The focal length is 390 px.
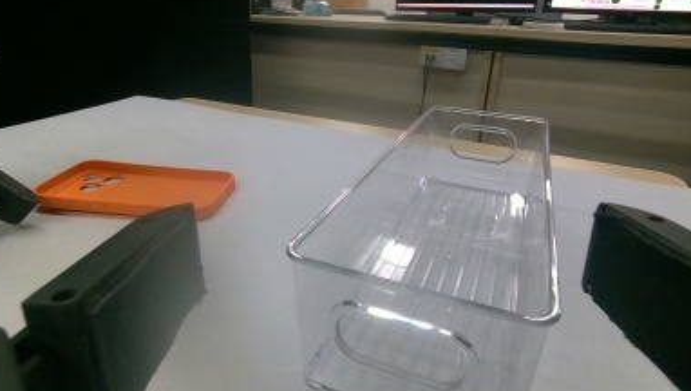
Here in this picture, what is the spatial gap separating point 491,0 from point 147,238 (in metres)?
1.861

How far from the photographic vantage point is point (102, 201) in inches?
12.55

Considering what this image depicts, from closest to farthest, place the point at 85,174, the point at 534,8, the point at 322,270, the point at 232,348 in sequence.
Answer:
the point at 322,270
the point at 232,348
the point at 85,174
the point at 534,8

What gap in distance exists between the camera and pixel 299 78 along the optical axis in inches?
67.82

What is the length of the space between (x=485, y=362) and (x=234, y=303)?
0.151 m

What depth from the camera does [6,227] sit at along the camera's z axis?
308 mm

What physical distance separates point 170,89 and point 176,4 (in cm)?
30.3

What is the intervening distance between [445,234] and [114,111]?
21.16 inches

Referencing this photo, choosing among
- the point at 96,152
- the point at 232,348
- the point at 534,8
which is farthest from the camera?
the point at 534,8

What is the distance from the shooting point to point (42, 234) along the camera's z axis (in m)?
0.298

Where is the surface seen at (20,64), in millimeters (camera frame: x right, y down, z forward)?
(-723, -293, 885)

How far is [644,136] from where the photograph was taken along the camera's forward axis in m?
1.300

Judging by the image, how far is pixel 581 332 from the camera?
21.2 centimetres

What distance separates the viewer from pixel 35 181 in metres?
0.383

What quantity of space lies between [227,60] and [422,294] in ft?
4.818

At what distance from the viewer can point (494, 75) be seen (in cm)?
141.6

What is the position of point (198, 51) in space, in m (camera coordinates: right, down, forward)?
(-0.541, -0.530, 1.447)

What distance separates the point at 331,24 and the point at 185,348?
1210 mm

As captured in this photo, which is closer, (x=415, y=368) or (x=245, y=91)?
(x=415, y=368)

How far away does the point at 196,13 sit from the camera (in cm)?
138.6

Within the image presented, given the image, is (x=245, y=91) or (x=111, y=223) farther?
(x=245, y=91)

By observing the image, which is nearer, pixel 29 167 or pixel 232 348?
pixel 232 348

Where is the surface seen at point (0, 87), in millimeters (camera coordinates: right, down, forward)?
(-737, -231, 852)
